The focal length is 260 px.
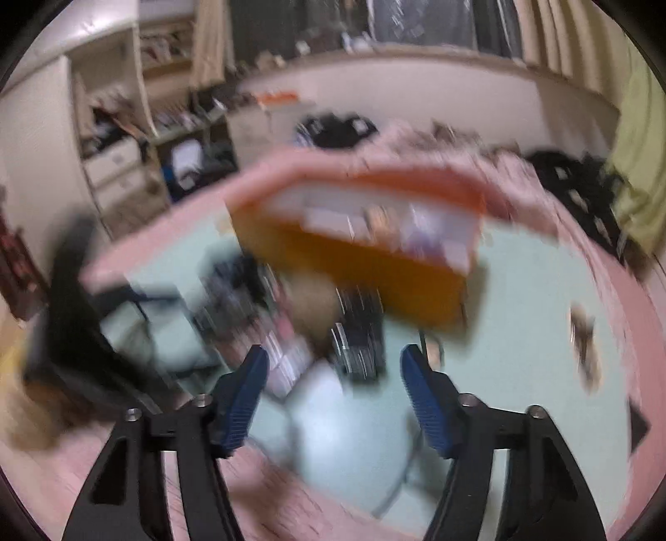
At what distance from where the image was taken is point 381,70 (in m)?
1.03

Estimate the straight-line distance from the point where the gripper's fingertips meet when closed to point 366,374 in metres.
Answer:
0.06

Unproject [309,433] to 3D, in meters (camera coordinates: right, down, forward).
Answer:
(-0.016, 0.093, 0.147)

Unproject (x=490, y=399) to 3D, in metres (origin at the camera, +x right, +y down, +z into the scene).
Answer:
(0.114, 0.081, 0.151)

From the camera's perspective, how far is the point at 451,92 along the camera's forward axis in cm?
92.1

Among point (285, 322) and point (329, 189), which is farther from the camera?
point (329, 189)

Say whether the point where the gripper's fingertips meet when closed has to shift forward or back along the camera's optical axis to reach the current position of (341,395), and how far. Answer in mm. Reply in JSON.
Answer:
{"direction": "forward", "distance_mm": 38}

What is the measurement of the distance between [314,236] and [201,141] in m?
1.93

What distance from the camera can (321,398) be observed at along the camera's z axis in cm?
16.7

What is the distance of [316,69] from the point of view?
46.70 inches

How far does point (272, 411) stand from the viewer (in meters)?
0.16

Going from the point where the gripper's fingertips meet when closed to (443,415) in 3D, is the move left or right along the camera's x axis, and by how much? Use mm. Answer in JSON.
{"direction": "right", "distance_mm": 33}

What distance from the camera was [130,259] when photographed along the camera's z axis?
62.0cm

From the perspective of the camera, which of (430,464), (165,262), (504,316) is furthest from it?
(165,262)

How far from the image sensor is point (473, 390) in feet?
0.52

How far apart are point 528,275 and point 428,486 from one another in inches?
10.18

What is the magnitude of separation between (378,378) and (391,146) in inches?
46.86

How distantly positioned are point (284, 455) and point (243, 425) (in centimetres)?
7.9

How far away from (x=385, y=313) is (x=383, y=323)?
0.01 metres

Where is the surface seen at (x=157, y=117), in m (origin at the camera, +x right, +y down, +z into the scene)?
(-1.338, -1.286, 1.314)

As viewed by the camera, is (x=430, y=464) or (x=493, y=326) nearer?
(x=430, y=464)

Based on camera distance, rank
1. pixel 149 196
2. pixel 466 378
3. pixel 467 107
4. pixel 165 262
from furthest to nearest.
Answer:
pixel 149 196 → pixel 467 107 → pixel 165 262 → pixel 466 378

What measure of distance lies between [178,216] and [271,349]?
0.87m

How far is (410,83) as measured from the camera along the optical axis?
3.294 ft

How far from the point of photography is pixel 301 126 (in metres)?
1.38

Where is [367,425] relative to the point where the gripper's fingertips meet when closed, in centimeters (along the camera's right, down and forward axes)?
(2.1, 5.2, 2.1)

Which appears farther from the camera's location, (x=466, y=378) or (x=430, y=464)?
(x=466, y=378)
